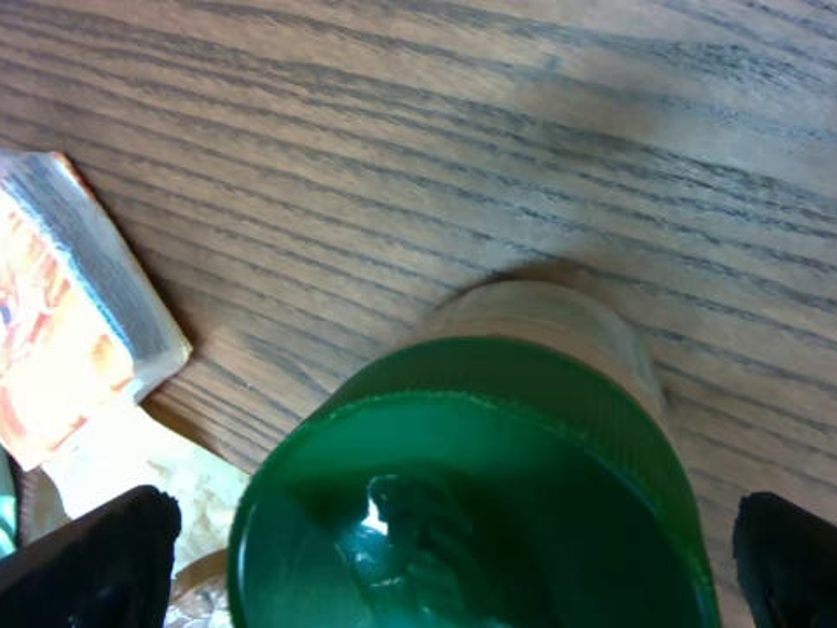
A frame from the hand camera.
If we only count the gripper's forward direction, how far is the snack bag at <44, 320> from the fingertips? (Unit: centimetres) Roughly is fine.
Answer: 6 centimetres
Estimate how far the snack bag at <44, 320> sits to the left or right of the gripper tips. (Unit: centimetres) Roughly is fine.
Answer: 11 centimetres left
